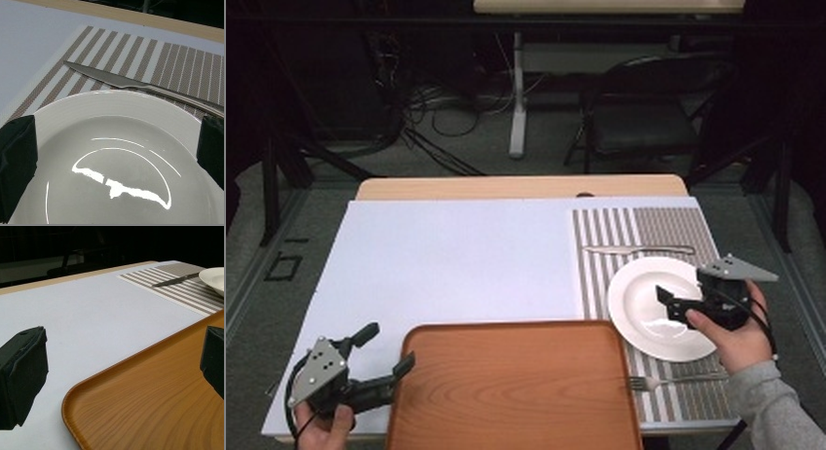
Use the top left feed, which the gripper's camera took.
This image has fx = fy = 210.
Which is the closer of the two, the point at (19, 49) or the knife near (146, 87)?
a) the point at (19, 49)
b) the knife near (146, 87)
b) the knife near (146, 87)

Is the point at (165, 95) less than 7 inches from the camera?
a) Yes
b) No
b) No

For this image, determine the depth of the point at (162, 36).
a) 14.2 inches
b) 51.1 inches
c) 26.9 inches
a) 14.2 inches

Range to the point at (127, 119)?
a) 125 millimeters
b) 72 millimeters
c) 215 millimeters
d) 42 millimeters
c) 215 millimeters

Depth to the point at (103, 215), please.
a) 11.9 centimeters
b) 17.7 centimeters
b) 17.7 centimeters

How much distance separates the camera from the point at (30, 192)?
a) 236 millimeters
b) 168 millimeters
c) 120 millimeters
b) 168 millimeters

